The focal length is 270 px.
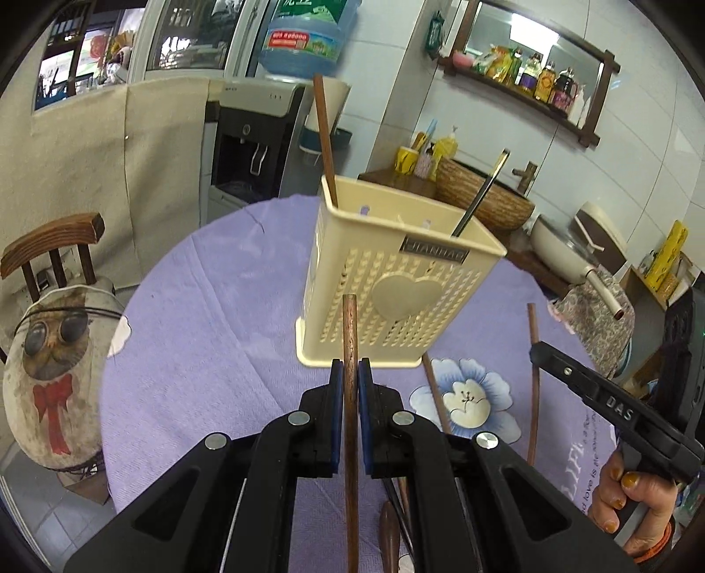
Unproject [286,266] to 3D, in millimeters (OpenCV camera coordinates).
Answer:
(-84, -39, 341)

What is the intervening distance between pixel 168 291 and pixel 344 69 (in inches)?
36.06

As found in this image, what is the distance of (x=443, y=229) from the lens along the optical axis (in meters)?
0.238

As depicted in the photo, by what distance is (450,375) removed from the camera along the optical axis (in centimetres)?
28.3

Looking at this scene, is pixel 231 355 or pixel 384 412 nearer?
pixel 384 412

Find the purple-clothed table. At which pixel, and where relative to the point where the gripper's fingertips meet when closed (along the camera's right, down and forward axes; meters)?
[212,309], offset (-0.147, -0.022, 0.127)

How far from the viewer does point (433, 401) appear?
0.826 feet

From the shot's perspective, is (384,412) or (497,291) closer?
(384,412)

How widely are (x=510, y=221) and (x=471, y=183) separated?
0.596 ft

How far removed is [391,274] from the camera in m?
0.181

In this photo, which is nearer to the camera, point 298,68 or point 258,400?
point 258,400

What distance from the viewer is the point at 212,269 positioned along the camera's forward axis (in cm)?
29.9

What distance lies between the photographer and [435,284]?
0.635 feet

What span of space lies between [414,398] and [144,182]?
91.2cm

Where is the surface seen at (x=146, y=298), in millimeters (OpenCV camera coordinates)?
(-227, 2, 237)

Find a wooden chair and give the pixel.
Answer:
(49,247)

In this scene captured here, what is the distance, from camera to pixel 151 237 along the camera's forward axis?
0.737 meters

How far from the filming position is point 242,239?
359 millimetres

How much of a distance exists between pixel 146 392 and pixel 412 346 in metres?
0.251
